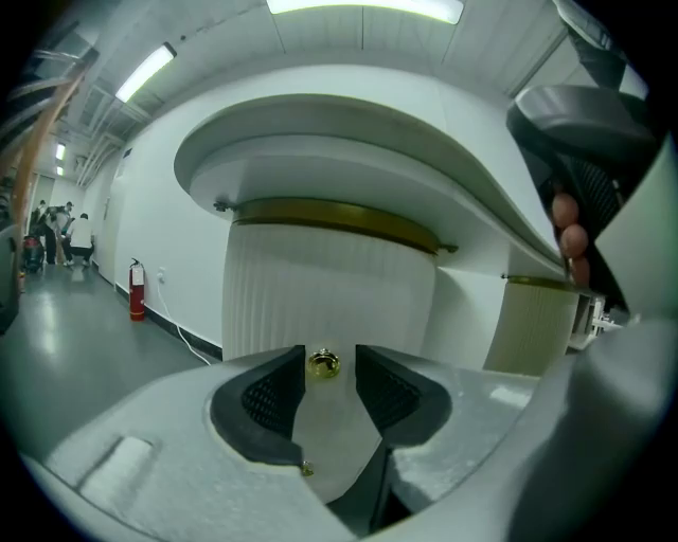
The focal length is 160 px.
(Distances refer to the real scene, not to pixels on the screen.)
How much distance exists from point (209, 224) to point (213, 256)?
195mm

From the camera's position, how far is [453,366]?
2.274ft

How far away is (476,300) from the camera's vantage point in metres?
0.679

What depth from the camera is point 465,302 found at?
68.7 centimetres

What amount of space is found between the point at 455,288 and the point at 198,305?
1.444 metres

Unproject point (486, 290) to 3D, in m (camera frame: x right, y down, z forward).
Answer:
(0.800, 0.113, 0.674)

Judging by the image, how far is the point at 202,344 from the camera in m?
0.778

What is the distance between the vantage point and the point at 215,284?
768mm

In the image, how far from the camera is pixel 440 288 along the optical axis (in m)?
0.700

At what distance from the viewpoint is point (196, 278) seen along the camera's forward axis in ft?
2.560

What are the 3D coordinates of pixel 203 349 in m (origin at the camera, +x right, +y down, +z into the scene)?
(-0.857, 0.514, 0.779)

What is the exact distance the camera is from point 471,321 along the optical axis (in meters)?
0.683

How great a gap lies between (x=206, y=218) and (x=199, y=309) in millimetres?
553

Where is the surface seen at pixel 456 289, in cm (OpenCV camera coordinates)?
(59.1, 10.0, 69.2)

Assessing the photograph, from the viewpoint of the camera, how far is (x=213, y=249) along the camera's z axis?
766 millimetres
